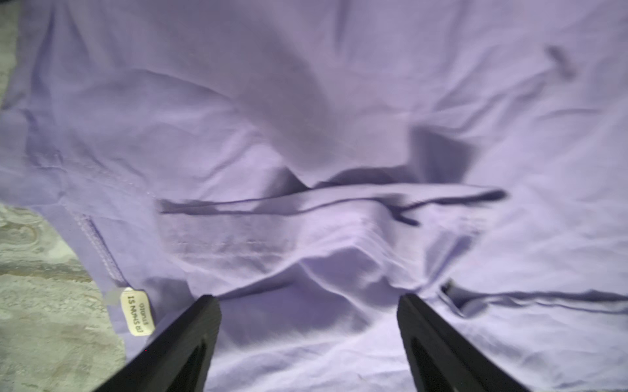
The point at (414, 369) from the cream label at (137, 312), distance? 7.2 inches
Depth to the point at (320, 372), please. 7.8 inches
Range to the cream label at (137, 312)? 6.3 inches
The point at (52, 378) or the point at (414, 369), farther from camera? The point at (52, 378)
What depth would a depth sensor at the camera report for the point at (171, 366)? 2.7 inches
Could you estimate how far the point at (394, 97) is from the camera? 4.4 inches
